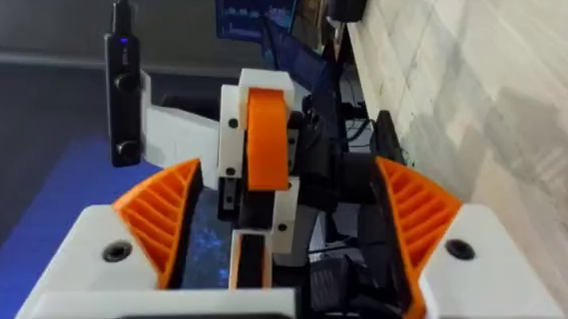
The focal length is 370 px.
- Which of the point at (388, 38) or the point at (514, 225) is the shorter distance from the camera?
- The point at (514, 225), it seems.
- Distance of the point at (361, 113) from the lens?
- Approximately 0.873 meters.
- Camera-to-point at (94, 217) range?
- It's 0.130 meters away.
